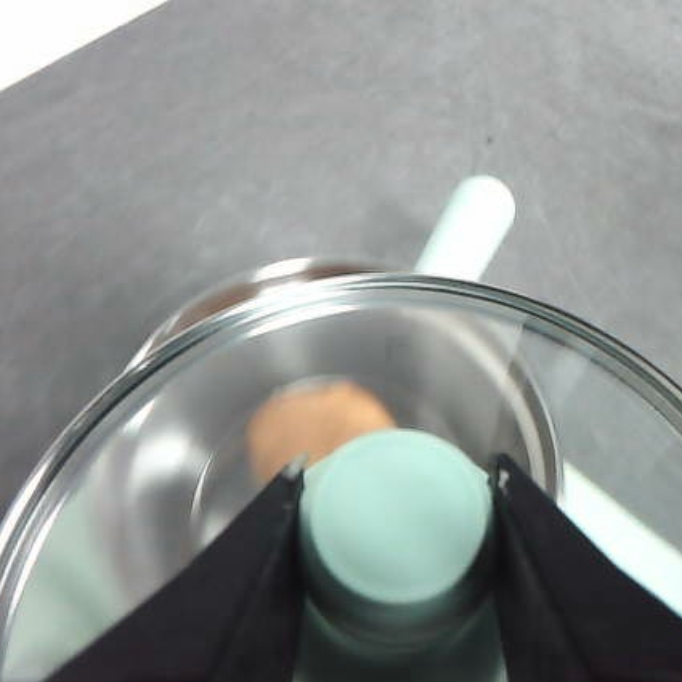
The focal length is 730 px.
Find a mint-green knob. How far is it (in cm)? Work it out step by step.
Position in the image: (397, 504)
Endpoints: (395, 430), (395, 645)
Apparent size = 645 - 430 = 215 px
True size ≈ 3.0 cm
Depth = focal length * true size / apparent size = 730 * 3.0 / 215 = 10.2 cm
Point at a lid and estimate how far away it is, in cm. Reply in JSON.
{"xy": [483, 368], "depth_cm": 17.8}
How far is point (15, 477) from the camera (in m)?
0.38
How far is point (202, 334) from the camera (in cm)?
17.0
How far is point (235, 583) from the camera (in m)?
0.08
